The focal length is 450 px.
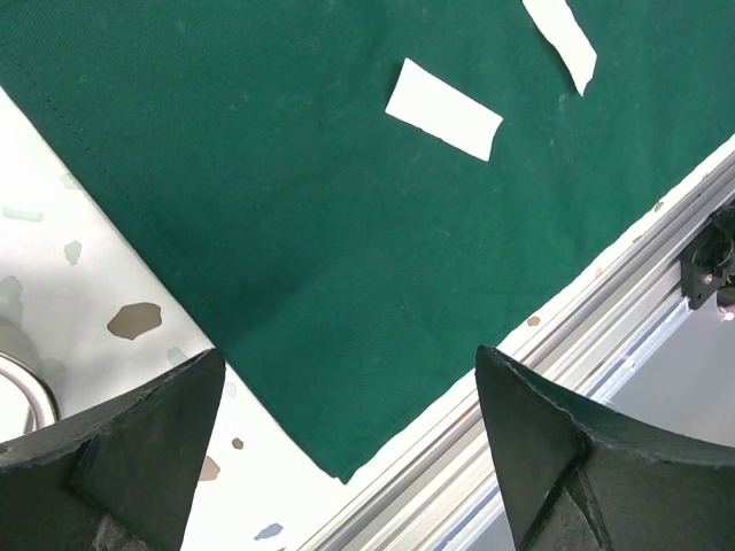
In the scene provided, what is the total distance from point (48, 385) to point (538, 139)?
259 mm

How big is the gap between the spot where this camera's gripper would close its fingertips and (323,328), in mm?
69

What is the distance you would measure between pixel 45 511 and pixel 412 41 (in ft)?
0.657

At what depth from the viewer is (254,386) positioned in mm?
206

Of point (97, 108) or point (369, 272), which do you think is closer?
point (97, 108)

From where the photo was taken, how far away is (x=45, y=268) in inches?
5.97

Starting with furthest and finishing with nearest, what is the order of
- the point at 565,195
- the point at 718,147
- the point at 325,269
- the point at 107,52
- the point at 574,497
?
the point at 718,147, the point at 565,195, the point at 325,269, the point at 107,52, the point at 574,497

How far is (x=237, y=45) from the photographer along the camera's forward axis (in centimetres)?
16.0

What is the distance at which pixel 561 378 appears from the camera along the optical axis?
34.4 cm

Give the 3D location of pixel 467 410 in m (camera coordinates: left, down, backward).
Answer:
(-0.062, 0.087, -0.297)

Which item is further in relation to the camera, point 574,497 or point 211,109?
point 211,109

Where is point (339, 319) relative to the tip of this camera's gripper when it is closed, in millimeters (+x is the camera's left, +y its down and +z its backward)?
(9, -5, -70)

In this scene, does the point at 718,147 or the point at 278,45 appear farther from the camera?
the point at 718,147

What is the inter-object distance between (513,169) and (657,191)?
6.12 inches

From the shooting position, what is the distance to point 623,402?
40.5 cm

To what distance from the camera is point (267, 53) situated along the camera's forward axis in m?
0.166

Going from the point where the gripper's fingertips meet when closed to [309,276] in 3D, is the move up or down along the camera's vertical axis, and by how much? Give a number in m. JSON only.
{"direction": "up", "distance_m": 0.026}

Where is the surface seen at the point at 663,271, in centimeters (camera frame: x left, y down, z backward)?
(-24.9, -0.7, -38.2)

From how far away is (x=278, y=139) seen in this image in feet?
0.582

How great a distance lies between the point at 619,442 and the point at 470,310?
193 millimetres

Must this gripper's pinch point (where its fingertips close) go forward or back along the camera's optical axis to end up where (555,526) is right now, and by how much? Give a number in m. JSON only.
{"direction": "back", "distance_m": 0.061}

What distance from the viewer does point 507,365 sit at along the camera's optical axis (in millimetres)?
122

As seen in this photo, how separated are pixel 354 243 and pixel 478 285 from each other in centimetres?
8.9

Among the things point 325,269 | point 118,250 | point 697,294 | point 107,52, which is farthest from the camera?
point 697,294

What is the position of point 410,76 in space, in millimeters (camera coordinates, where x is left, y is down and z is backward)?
(-16, -90, -198)

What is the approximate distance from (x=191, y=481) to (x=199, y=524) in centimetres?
12.2

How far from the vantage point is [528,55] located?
23.0 cm
